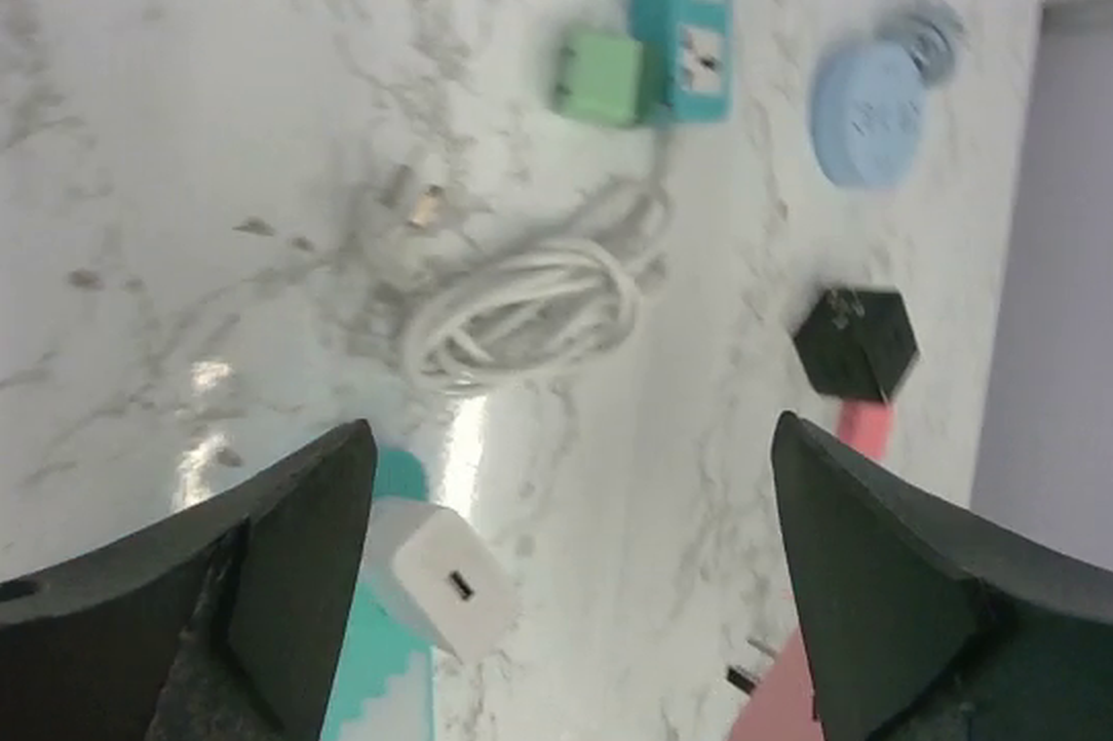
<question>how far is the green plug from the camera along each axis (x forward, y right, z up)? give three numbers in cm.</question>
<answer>38.9, 1.2, 12.3</answer>
